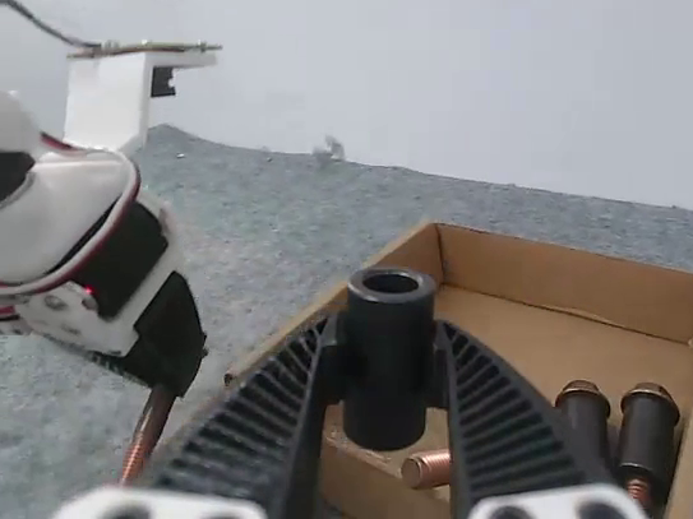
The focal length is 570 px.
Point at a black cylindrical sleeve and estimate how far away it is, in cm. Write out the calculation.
Location: (386, 367)
Endpoints: (387, 268), (387, 450)
Apparent size = 450 - 268 = 182 px
Actual size ≈ 3.5 cm
Depth = focal length * actual size / apparent size = 570 * 3.5 / 182 = 11.0 cm
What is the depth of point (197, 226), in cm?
43.3
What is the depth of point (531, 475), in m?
0.081
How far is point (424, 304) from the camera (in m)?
0.106
